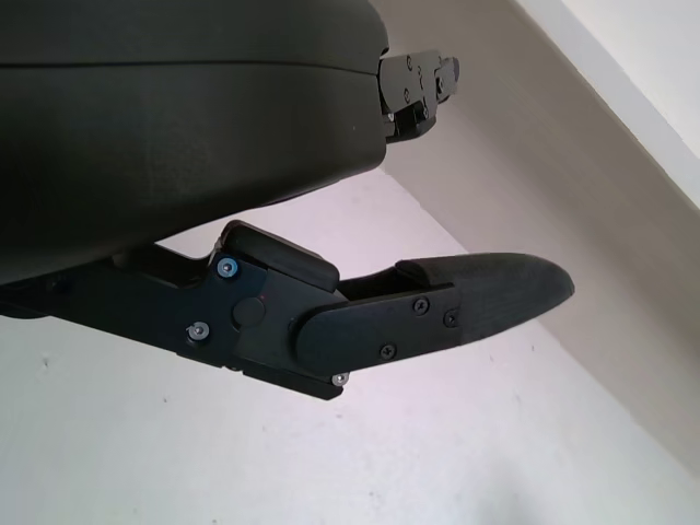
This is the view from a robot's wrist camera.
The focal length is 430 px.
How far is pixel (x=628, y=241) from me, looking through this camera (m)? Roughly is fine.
0.51 meters, roughly.
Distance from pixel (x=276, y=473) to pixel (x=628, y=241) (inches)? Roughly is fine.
They're about 19 inches apart.
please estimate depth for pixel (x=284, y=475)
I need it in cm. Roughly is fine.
Estimated at 22 centimeters.
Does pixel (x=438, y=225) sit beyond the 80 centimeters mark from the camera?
no
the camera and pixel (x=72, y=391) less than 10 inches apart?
yes
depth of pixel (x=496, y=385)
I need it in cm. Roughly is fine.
35 centimeters.
